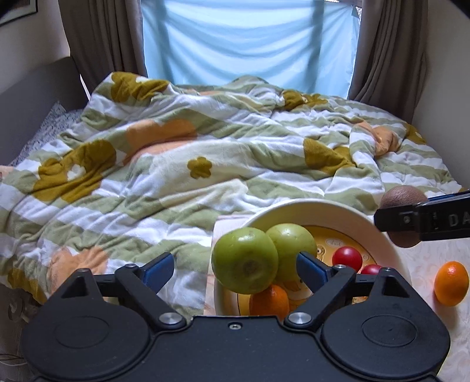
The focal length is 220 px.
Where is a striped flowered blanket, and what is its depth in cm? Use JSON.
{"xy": [157, 158], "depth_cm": 56.6}
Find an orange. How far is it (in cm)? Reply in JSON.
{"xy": [271, 301], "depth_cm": 15.7}
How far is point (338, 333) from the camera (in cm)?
5.1
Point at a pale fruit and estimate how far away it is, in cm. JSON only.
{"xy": [245, 261], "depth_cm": 14.5}
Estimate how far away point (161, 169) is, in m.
0.539
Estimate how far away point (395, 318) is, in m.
0.051
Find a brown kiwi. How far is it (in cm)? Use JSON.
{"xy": [400, 195], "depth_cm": 13.5}
